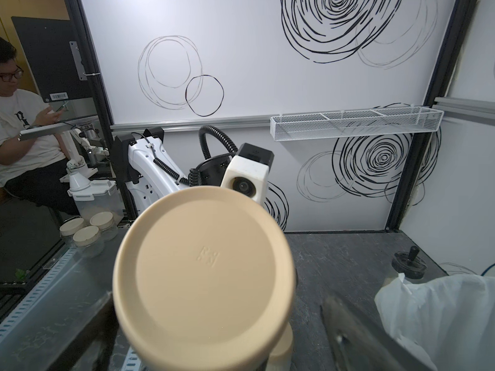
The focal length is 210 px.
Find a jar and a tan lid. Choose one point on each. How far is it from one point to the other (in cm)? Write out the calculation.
Jar: at (103, 220), depth ≈ 79.0 cm
Tan lid: at (70, 228), depth ≈ 76.2 cm
Gap in the image plane ≈ 10.8 cm
Depth gap = 79.0 - 76.2 = 2.8 cm
Straight-line distance = sqrt(gap in the image plane^2 + depth gap^2) = sqrt(10.8^2 + 2.8^2) = 11.2 cm
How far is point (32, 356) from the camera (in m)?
0.483
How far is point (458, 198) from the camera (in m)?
0.592
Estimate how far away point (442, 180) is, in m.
0.636
